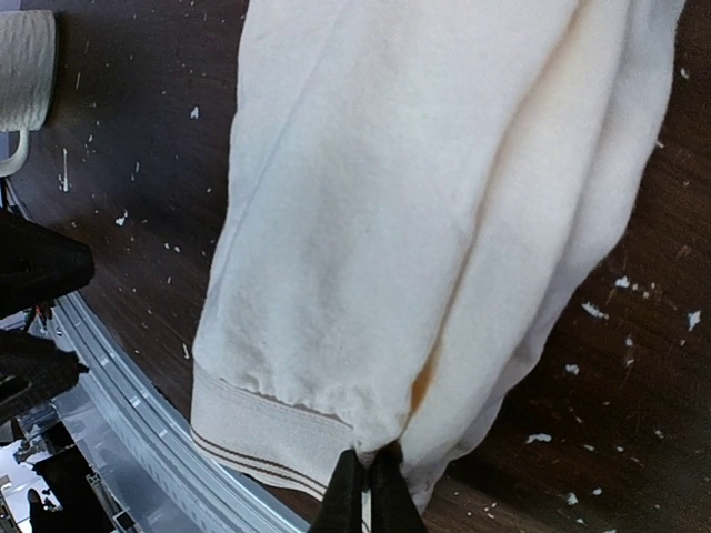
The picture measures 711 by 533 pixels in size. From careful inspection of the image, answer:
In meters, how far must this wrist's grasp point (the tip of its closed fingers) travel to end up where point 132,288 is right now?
0.149

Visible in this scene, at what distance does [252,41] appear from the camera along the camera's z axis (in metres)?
0.076

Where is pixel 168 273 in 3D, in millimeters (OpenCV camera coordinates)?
(-81, 4, 146)

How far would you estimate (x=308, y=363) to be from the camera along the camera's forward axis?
0.083 meters

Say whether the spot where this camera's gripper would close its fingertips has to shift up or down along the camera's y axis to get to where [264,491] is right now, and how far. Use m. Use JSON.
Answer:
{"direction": "down", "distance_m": 0.055}

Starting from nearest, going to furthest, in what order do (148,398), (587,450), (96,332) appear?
(587,450)
(148,398)
(96,332)

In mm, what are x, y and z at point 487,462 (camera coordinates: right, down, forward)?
(34, 54, 88)

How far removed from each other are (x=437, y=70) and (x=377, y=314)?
0.045 m

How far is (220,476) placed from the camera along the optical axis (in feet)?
0.578

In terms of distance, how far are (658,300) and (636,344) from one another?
0.011 meters

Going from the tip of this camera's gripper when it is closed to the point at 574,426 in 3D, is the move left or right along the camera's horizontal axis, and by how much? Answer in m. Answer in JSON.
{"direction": "right", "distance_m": 0.049}

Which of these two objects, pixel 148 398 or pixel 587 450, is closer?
pixel 587 450

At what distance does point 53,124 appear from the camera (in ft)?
0.678

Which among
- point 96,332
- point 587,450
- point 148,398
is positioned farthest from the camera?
point 96,332

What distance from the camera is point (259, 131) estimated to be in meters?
0.081

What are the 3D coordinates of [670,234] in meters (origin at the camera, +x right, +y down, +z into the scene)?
(0.059, -0.006, 0.055)

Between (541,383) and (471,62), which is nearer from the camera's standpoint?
(471,62)

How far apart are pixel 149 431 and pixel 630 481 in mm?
273

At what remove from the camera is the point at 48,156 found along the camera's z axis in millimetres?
224

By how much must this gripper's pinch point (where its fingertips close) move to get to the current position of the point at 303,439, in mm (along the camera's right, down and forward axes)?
(-17, -7, 3)

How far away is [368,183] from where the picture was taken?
6.4 centimetres

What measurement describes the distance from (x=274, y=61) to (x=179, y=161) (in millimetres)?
68

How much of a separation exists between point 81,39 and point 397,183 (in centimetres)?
23.7

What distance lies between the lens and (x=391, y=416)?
7.7 centimetres

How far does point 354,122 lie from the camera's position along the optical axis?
6.1cm

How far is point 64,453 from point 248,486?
2.593 metres

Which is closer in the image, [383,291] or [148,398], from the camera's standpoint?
[383,291]
